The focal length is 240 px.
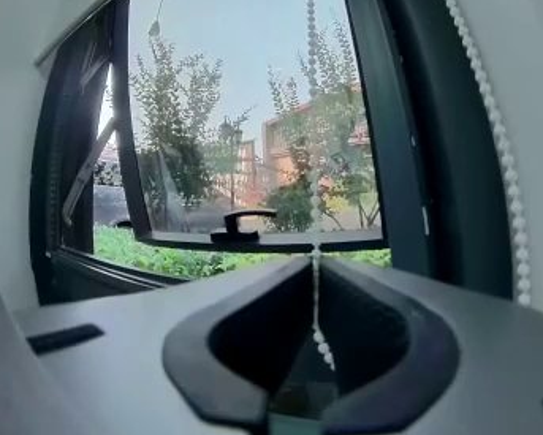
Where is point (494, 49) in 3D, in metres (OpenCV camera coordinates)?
(0.133, -0.091, 0.079)

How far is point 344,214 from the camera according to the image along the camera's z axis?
17.06 inches

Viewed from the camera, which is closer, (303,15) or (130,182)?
(303,15)

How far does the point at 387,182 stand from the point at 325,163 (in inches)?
9.77

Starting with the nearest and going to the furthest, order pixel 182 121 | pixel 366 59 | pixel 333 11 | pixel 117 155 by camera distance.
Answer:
1. pixel 366 59
2. pixel 333 11
3. pixel 182 121
4. pixel 117 155

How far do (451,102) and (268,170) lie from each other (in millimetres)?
375

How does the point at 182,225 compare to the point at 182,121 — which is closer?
the point at 182,121

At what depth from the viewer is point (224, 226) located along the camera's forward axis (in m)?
0.561

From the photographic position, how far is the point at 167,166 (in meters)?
0.590

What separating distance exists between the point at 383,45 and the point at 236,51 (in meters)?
0.363

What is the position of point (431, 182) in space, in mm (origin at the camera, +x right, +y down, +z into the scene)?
(129, -22, 167)

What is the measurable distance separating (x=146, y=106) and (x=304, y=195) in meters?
0.476

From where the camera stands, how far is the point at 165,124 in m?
0.552

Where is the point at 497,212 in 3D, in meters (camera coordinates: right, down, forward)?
(0.143, 0.008, 0.116)

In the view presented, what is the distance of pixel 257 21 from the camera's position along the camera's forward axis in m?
0.376

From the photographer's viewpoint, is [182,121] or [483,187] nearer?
[483,187]

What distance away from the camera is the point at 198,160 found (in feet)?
1.764

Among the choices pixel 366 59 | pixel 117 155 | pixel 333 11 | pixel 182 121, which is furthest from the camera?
pixel 117 155

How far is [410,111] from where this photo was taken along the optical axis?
6.44 inches

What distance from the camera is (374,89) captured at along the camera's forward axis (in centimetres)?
17.3

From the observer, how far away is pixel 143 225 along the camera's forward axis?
68.2cm

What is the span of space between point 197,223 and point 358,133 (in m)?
0.426

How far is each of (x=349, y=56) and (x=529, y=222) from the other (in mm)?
367
